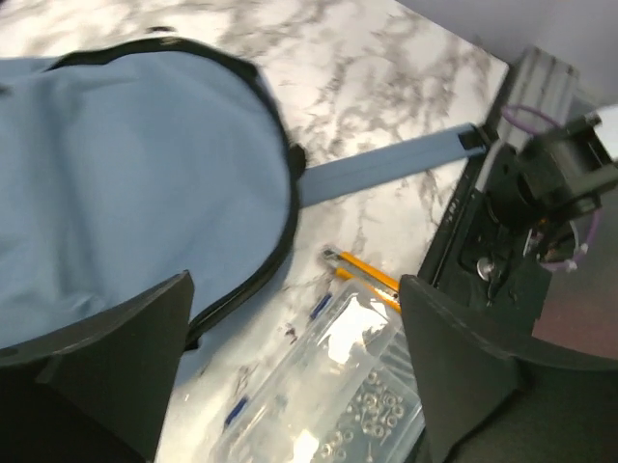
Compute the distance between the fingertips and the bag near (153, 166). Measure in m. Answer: 0.229 m
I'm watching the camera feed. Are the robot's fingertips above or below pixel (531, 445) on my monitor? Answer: above
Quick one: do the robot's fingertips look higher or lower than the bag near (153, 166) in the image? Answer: lower
